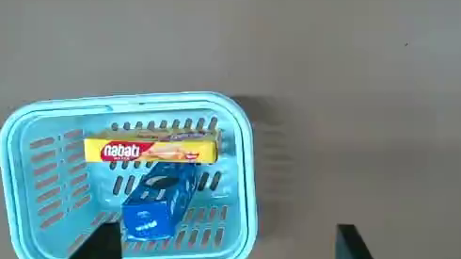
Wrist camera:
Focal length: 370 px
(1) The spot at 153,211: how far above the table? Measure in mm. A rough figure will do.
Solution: 180 mm
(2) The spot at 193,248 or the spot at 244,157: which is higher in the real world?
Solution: the spot at 244,157
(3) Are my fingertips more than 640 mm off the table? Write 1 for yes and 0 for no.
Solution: 0
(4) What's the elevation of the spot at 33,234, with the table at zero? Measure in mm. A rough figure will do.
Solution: 164 mm
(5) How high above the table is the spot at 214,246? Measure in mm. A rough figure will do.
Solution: 146 mm
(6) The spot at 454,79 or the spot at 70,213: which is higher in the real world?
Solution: the spot at 70,213
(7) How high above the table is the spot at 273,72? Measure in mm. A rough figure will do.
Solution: 0 mm
